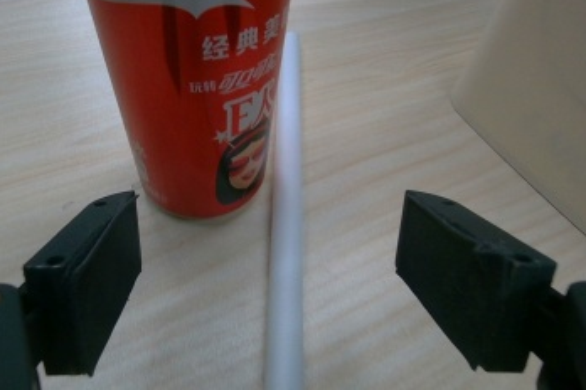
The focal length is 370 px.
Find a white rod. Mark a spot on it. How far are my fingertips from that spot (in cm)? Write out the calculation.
Where the fingertips would meet: pixel (273, 212), depth ≈ 11.4 cm
White rod: pixel (285, 350), depth ≈ 11.8 cm
Ahead = object depth − fingertip depth = 11.8 − 11.4 = 0.4 cm
Right of the fingertips ≈ 0.4 cm
Down from the fingertips ≈ 4.5 cm
Distance = √(ahead² + right² + down²) = √(0.4² + 0.4² + 4.5²) = 4.5 cm
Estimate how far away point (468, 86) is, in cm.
19.1
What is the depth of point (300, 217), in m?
0.15
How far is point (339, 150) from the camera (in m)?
0.18
